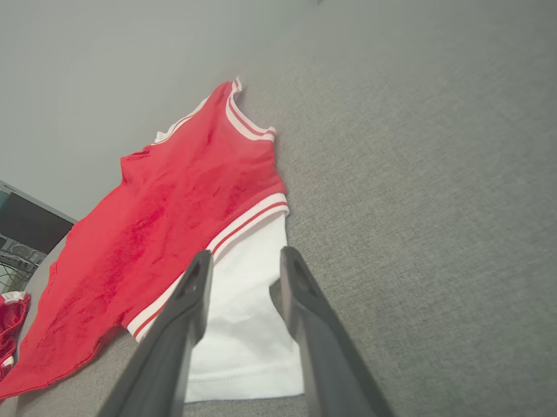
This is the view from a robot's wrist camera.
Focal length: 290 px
Relative to the camera, is pixel (x=278, y=344) nearer than pixel (x=503, y=364)? Return a boolean. False
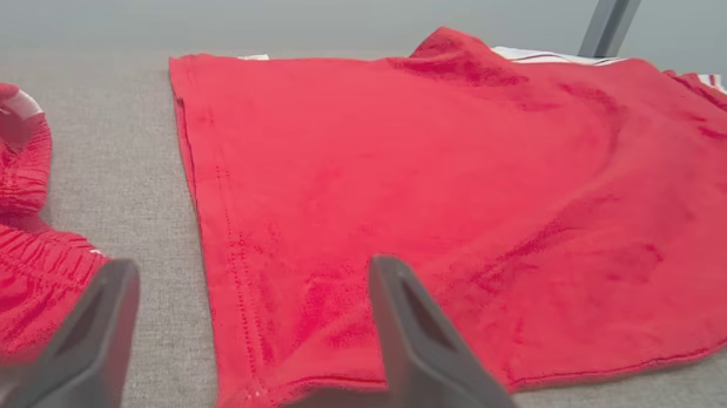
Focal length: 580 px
Relative to the camera, is pixel (x=442, y=253) nearer than pixel (x=152, y=76)? Return a boolean. True
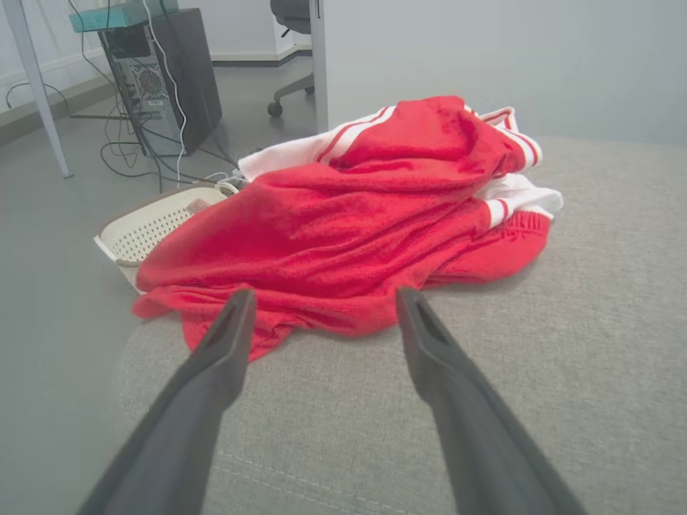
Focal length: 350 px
Relative to the camera, is pixel (x=431, y=197) nearer than pixel (x=32, y=230)? Return a boolean. True
